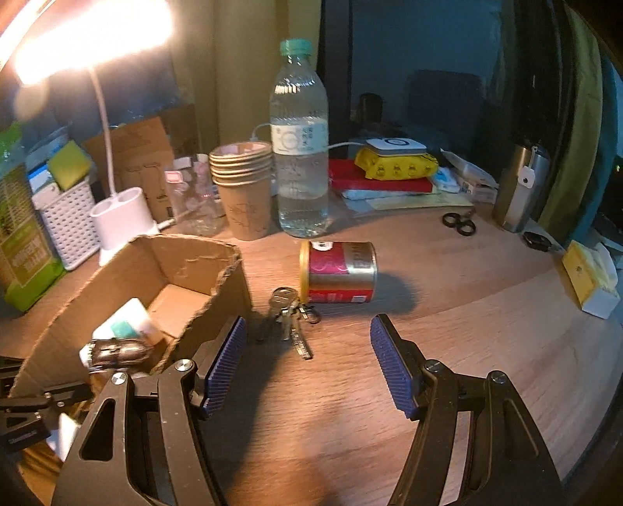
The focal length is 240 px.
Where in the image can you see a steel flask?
(522, 187)

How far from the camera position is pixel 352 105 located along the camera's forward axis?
1.463 feet

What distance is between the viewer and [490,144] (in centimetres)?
48.9

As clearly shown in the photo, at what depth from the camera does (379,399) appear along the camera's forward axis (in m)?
0.145

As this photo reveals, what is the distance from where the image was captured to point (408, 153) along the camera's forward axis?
33.7 cm

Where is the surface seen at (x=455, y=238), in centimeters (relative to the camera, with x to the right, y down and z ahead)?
(20.9, -2.3, 29.5)

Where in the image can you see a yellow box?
(592,280)

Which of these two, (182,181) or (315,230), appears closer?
(182,181)

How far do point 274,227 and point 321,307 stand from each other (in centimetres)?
14.8

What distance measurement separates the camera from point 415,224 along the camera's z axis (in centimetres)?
32.4

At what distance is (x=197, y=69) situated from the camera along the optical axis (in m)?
0.284

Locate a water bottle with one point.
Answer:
(300, 156)

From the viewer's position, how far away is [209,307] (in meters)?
0.131

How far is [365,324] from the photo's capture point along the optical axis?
0.653 ft

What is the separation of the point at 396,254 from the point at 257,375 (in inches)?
7.95

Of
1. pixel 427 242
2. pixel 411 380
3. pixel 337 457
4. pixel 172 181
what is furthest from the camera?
pixel 427 242

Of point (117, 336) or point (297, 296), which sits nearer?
point (117, 336)

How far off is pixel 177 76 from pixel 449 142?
65.4 cm

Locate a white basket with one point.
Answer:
(68,222)

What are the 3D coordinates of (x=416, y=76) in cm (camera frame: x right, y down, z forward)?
(26.1, -42.6, 41.4)

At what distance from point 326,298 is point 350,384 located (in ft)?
0.238
